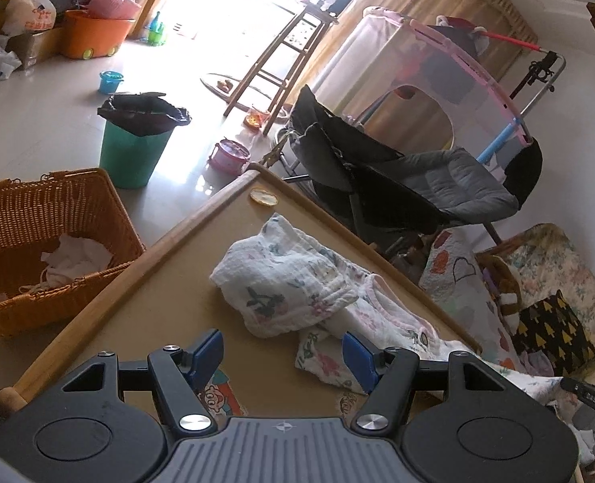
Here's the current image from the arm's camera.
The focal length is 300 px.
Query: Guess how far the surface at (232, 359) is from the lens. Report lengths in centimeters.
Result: 18.5
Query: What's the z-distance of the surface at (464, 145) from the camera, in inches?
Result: 49.4
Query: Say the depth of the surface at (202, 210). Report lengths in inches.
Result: 10.4
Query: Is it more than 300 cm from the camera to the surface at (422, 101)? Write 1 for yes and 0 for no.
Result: 0
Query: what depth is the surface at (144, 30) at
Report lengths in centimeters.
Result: 201.7
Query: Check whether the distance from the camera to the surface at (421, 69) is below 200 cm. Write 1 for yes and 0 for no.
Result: 1
